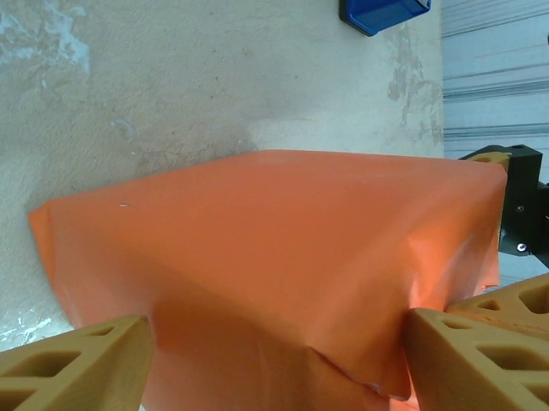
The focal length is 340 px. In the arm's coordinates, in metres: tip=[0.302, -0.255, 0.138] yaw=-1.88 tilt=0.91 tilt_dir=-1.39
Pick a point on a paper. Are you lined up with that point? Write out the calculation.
Paper: at (274, 248)
Spot straight below the gripper: (99, 256)
Error right in the picture ≈ -0.002 m
Error up in the picture ≈ 0.022 m
Picture right, in the arm's axes = (cos(yaw), sin(yaw)) = (cos(-1.88), sin(-1.88)) = (-0.304, -0.953)
Picture up, in the arm's axes = (-sin(yaw), cos(yaw)) = (0.953, -0.304)
Move = error right · picture right + error up · picture up = -0.002 · (-0.304, -0.953) + 0.022 · (0.953, -0.304) = (0.022, -0.005) m
Goal = tip + move = (0.302, -0.255) + (0.022, -0.005) = (0.324, -0.260) m
Distance to move = √(0.022² + (-0.005)²) = 0.023 m
Lined up (within 0.02 m)? 0.023 ≥ 0.02, so no
